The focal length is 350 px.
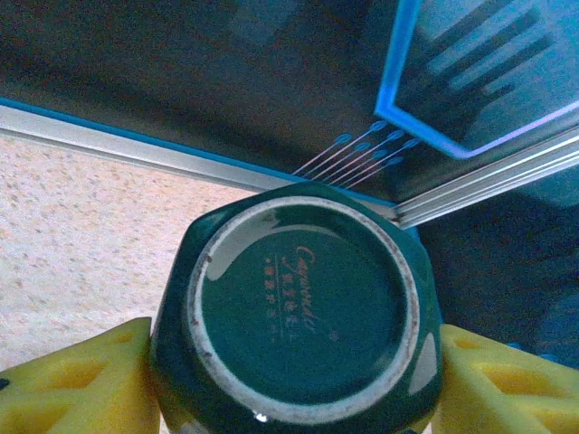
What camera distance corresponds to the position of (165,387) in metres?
0.068

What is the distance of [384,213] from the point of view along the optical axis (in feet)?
2.039

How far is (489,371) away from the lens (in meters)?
0.068

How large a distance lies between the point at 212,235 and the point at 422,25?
0.960 ft

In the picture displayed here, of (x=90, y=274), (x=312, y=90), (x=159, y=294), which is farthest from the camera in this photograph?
(x=312, y=90)

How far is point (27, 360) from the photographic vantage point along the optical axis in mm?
231

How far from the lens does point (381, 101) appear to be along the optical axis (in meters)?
0.371

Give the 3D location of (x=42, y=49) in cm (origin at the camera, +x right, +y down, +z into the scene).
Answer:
(-18.5, -12.5, 26.0)

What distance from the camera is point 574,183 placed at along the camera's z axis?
483mm

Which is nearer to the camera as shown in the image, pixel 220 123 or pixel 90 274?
pixel 90 274

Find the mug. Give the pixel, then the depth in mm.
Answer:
[303,316], 72 mm

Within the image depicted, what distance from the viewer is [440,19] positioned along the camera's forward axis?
0.283 metres

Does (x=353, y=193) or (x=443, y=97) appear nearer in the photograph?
(x=443, y=97)

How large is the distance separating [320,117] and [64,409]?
362 millimetres

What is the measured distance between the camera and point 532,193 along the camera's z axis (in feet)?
1.707

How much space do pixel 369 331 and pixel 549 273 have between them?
55.3 cm

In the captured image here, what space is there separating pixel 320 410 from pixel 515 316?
57.6cm

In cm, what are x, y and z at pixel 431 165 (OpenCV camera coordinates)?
(21.2, -7.7, 52.2)
